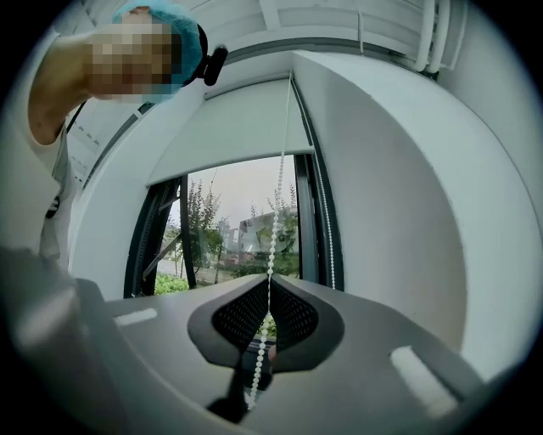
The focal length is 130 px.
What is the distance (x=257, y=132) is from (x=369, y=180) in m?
0.444

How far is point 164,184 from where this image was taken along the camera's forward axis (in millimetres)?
529

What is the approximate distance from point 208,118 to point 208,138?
0.780ft

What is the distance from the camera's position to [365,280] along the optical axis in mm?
143

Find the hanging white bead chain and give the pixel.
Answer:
(277, 195)

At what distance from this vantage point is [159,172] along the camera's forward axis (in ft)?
1.551

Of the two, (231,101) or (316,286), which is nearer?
(316,286)

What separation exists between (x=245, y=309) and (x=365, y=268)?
16.6cm

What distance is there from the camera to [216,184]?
0.662m

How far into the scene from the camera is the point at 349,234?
20.7 centimetres

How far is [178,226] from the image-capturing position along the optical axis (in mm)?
622

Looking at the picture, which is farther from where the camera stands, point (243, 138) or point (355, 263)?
point (243, 138)

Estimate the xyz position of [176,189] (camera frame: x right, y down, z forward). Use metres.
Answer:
(-0.529, -0.137, 0.615)

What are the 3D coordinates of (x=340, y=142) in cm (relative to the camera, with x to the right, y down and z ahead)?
(12.8, -13.4, 20.3)

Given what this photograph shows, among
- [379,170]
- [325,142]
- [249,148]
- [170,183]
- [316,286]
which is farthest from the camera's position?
[170,183]

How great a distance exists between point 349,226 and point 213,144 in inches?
21.47

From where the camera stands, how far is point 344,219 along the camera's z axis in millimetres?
230

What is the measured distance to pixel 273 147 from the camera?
38.7 centimetres
